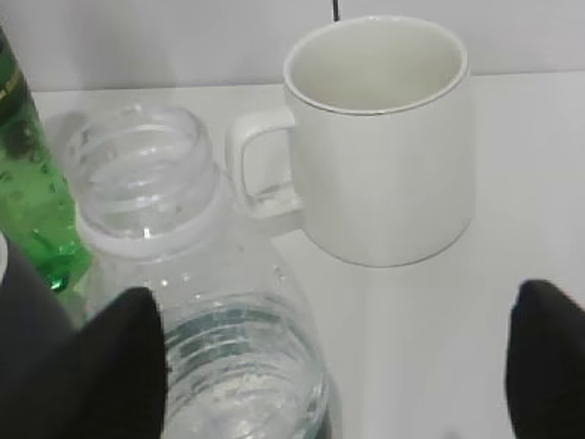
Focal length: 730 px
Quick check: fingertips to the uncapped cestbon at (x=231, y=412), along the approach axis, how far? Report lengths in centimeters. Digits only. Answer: 3.5
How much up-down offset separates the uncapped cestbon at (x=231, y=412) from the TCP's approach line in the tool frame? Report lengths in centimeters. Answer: down: 4.5
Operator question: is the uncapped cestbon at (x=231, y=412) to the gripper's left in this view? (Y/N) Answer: Y
